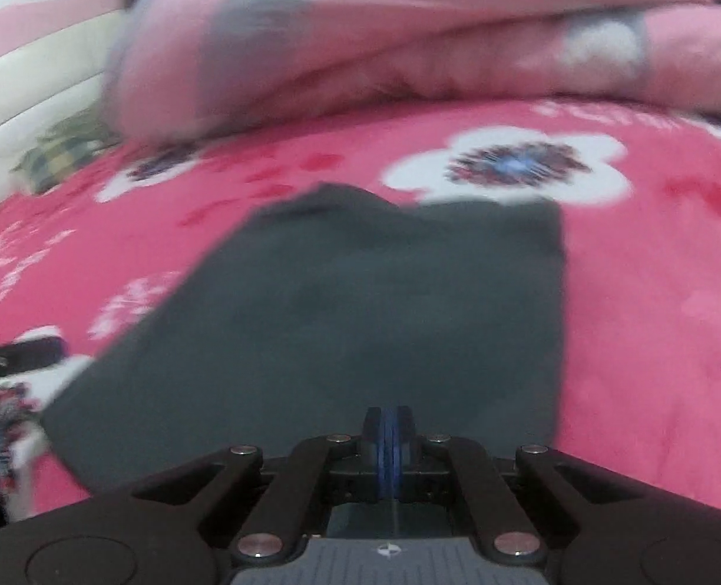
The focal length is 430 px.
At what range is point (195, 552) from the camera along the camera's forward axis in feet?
0.160

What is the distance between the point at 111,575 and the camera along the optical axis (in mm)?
46

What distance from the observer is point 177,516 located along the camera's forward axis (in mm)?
53

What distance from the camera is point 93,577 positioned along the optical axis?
1.74 inches

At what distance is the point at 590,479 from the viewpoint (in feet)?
0.207

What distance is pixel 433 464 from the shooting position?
0.081 m

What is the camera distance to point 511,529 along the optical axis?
0.051 metres

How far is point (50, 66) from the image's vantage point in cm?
97.7
